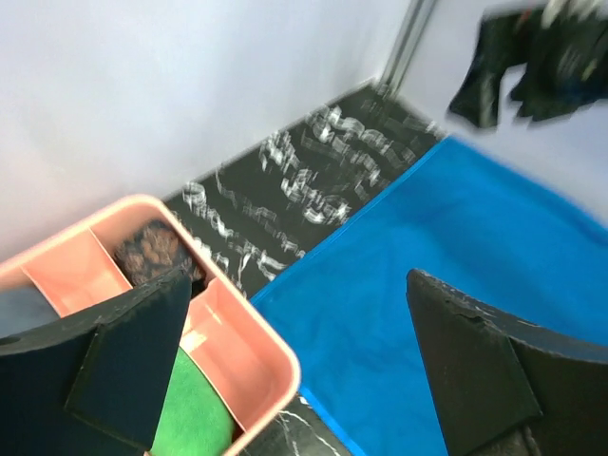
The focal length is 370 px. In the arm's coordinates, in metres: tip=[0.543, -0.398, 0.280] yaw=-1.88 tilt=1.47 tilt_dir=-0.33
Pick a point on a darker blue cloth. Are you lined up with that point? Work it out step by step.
Darker blue cloth: at (461, 218)
Going straight down, the gripper lands at: (265, 395)
Offset right in the image: about 0.254 m
Offset up in the image: about 0.233 m
Image right, in the arm's axes = (cos(yaw), sin(yaw)) = (cos(-1.88), sin(-1.88)) = (-0.304, -0.953)
Image up, in the arm's axes = (-sin(yaw), cos(yaw)) = (0.953, -0.304)
Move = offset right * image right + offset up * image up = 0.254 * (-0.304, -0.953) + 0.233 * (0.953, -0.304) = (0.145, -0.313) m
Target = tip + move = (0.543, -0.398) + (0.145, -0.313) = (0.688, -0.711) m
Length of the move = sqrt(0.145^2 + (-0.313)^2) = 0.345 m
Lined up (within 0.02 m)? 0.345 >= 0.02, so no
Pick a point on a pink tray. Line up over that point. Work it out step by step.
Pink tray: at (248, 363)
Going straight down, the gripper lands at: (265, 395)
Offset right in the image: about -0.018 m
Offset up in the image: about 0.031 m
Image right, in the arm's axes = (cos(yaw), sin(yaw)) = (cos(-1.88), sin(-1.88)) = (-0.304, -0.953)
Image up, in the arm's axes = (-sin(yaw), cos(yaw)) = (0.953, -0.304)
Move = offset right * image right + offset up * image up = -0.018 * (-0.304, -0.953) + 0.031 * (0.953, -0.304) = (0.035, 0.008) m
Target = tip + move = (0.543, -0.398) + (0.035, 0.008) = (0.578, -0.390) m
Length of the move = sqrt(0.035^2 + 0.008^2) = 0.036 m
Lined up before the move (within 0.02 m)? 0.036 >= 0.02, so no
